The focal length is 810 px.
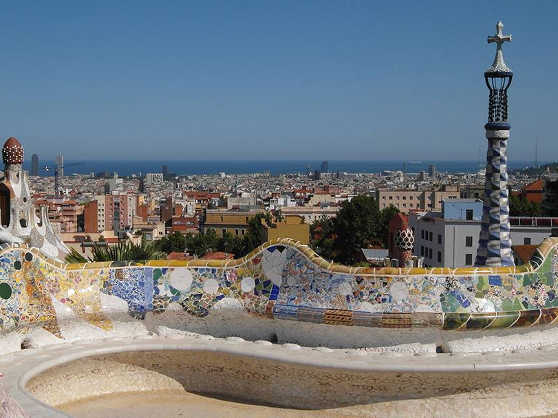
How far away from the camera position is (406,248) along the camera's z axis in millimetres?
13112

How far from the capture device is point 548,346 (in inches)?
380

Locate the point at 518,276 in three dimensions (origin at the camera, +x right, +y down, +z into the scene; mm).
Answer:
(2916, 827, 10015)

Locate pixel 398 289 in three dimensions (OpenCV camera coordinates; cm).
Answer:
(144, 97, 982)

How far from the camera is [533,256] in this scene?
10.4m

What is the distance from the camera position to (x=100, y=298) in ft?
33.0

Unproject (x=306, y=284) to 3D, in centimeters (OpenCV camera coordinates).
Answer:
(35, 96, 1026)

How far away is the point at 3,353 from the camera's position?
8780 millimetres

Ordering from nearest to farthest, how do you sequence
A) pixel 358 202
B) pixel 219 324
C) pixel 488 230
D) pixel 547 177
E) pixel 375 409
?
1. pixel 375 409
2. pixel 219 324
3. pixel 488 230
4. pixel 358 202
5. pixel 547 177

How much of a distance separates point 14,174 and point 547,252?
8.32 m

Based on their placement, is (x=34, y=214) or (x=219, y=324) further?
(x=34, y=214)

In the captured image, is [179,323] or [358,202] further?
[358,202]

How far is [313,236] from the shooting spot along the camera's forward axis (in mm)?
58136

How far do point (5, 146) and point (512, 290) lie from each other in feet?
27.8

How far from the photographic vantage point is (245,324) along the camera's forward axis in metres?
10.2

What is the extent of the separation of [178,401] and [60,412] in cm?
318

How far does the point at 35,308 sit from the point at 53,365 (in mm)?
1163

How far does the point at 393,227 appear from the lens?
24301 mm

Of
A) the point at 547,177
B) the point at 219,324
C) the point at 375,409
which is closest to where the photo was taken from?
the point at 375,409

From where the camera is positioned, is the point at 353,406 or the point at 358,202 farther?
the point at 358,202

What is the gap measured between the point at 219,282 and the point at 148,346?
4.83 ft

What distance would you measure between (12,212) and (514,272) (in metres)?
7.72

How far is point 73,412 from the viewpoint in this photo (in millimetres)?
8482
